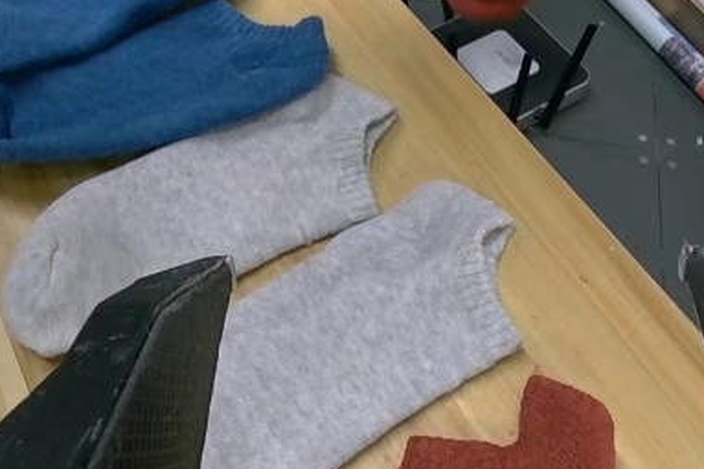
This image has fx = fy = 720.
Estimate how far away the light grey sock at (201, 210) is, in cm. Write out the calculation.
Real size ≈ 18.1 cm
Endpoints: (0, 299), (384, 130)
Size in the image = sqrt((384 - 0)^2 + (299 - 130)^2) = 420 px
Distance = focal length * real size / size in the image = 720 * 18.1 / 420 = 31.0 cm
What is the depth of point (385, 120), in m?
0.344
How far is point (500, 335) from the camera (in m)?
0.278
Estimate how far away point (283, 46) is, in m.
0.364
